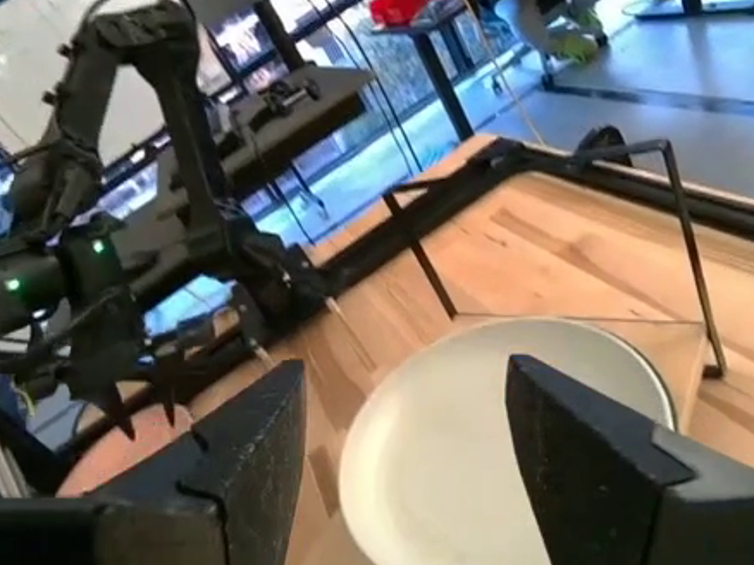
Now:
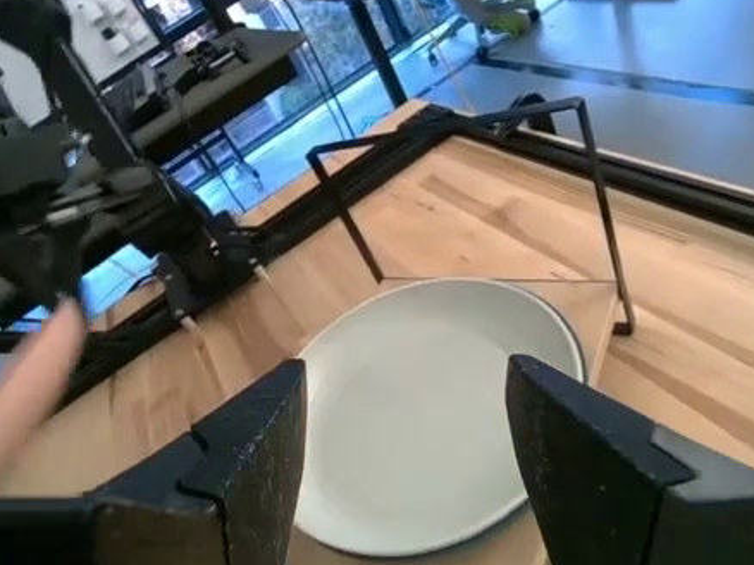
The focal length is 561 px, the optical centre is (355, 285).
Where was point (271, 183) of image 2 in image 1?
[336, 212]
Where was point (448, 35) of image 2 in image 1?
[512, 63]
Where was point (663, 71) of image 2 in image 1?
[743, 93]
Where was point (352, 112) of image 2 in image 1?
[416, 141]
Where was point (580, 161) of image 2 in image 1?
[663, 195]
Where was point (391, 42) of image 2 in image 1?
[455, 71]
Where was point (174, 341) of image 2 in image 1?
[247, 371]
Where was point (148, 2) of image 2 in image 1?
[220, 40]
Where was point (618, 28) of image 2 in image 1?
[693, 50]
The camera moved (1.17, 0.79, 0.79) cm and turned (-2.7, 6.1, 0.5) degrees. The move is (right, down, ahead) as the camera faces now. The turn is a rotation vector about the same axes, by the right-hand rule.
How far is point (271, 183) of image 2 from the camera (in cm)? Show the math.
Same point in image 1: (336, 212)
Lens distortion: small
Corrected for the turn = (336, 212) rotated by (2.7, -6.1, -0.5) degrees = (275, 185)
Disparity in x = 275 − 271 = 4 px, too small to triangulate
Estimated depth ≈ 319.7 cm
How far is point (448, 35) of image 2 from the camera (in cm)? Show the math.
Same point in image 1: (512, 63)
Lens distortion: small
Corrected for the turn = (512, 63) rotated by (2.7, -6.1, -0.5) degrees = (450, 36)
Disparity in x = 450 − 448 = 2 px, too small to triangulate
Estimated depth ≈ 350.2 cm
